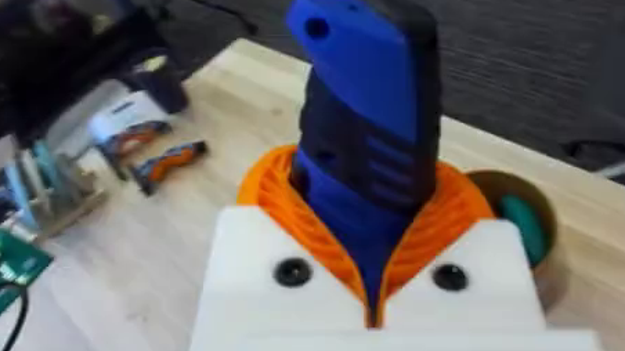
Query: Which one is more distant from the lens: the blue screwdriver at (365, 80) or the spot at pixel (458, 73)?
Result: the spot at pixel (458, 73)
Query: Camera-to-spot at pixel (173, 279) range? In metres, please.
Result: 0.71 m
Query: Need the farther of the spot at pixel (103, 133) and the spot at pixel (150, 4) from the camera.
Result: the spot at pixel (150, 4)
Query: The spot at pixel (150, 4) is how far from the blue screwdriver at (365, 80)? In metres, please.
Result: 3.38 m
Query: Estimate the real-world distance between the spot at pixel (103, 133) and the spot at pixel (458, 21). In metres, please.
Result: 1.97 m
